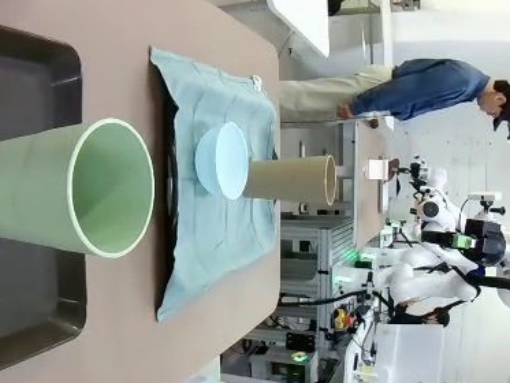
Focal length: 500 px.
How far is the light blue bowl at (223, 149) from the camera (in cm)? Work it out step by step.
Real size ~ 11.0 cm
Edges: (222, 125), (222, 196)
Size in the image = 196 - 125 = 71 px
Distance from the camera = focal length * real size / size in the image = 500 * 11.0 / 71 = 77.5 cm
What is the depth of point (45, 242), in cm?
32.2
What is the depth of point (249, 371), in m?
3.581
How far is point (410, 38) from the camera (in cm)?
491.2
